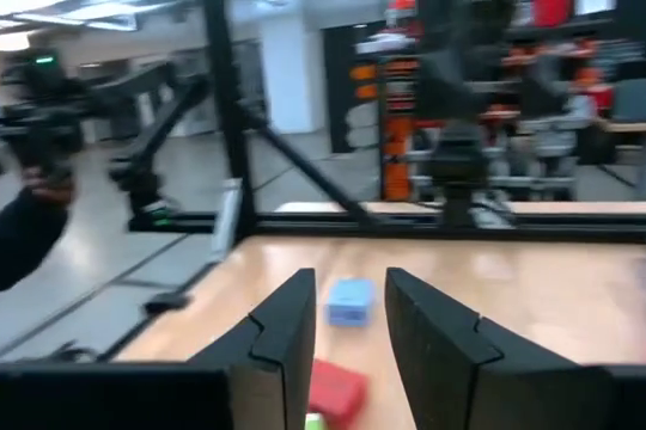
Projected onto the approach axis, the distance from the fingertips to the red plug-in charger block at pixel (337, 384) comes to 5.7 inches.
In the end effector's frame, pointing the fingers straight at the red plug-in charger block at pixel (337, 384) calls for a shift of 0.4 inches right and 7.1 inches down.
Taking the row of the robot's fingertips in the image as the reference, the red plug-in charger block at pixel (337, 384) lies below it.
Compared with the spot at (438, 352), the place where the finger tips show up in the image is higher.
